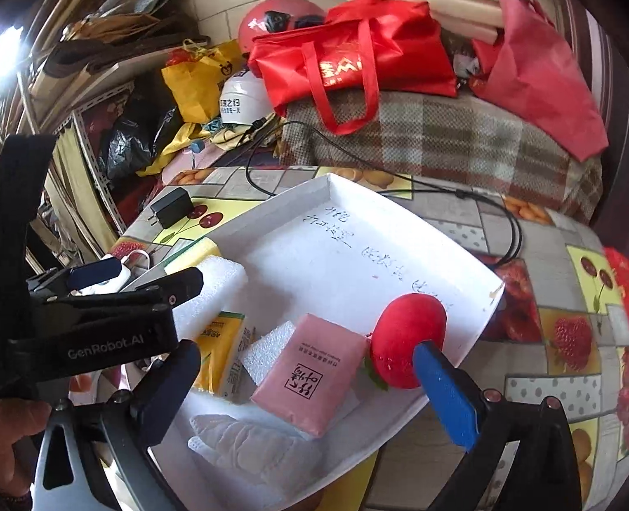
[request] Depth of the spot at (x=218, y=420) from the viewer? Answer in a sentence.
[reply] The estimated depth of the spot at (x=218, y=420) from the camera is 5.4 inches.
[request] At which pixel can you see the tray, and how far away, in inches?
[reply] (x=392, y=220), 10.5 inches
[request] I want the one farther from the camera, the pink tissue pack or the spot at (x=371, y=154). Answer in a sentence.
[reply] Out of the pink tissue pack and the spot at (x=371, y=154), the one further from the camera is the spot at (x=371, y=154).
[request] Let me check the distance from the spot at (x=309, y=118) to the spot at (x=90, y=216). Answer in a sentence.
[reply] The direct distance between the spot at (x=309, y=118) and the spot at (x=90, y=216) works out to 37.7 inches.
